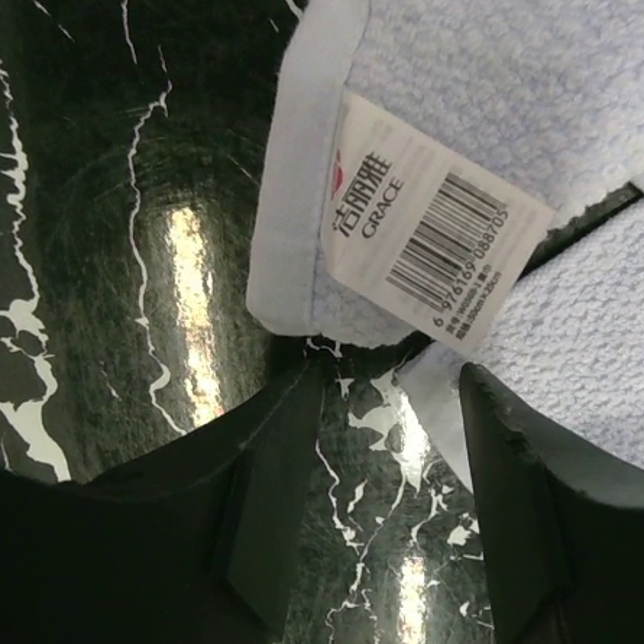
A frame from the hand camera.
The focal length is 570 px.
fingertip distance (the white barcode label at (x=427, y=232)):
6.0cm.
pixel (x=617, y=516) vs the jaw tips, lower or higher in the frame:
Lower.
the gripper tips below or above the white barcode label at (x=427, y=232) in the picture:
Below.
